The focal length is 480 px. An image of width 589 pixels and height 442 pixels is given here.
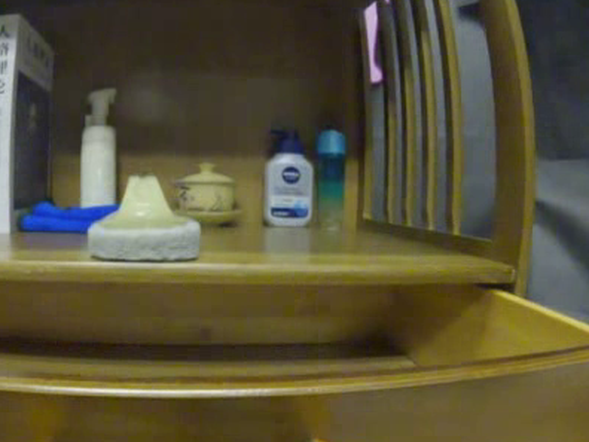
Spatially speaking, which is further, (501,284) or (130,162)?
(130,162)

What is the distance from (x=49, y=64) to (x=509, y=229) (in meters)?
0.581

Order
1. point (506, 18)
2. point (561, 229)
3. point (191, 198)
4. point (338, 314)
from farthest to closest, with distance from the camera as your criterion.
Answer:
point (561, 229)
point (191, 198)
point (338, 314)
point (506, 18)

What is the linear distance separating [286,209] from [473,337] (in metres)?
0.331

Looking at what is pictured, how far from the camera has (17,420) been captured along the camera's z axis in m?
0.115

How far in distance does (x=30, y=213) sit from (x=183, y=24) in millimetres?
364

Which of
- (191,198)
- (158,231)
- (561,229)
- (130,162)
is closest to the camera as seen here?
(158,231)

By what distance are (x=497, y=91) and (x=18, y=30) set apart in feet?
1.523

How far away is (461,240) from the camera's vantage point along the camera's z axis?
0.409 m

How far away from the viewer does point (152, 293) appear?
15.89 inches

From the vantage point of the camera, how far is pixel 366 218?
636 mm

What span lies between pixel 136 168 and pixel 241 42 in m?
0.252

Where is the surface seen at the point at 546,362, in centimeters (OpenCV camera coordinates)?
(10.5, 6.0, 16.5)

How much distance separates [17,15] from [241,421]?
1.657 feet

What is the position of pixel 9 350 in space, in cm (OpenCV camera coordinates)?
(-24.9, 13.0, 35.6)

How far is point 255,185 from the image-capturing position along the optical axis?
64.2 centimetres

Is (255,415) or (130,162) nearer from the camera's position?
(255,415)

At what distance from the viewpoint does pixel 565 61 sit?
83.0cm

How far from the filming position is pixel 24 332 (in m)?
0.381

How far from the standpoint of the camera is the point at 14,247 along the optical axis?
31.8 centimetres

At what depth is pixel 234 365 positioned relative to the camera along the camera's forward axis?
38.5 centimetres

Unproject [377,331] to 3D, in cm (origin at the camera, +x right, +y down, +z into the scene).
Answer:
(8.5, 12.2, 46.2)
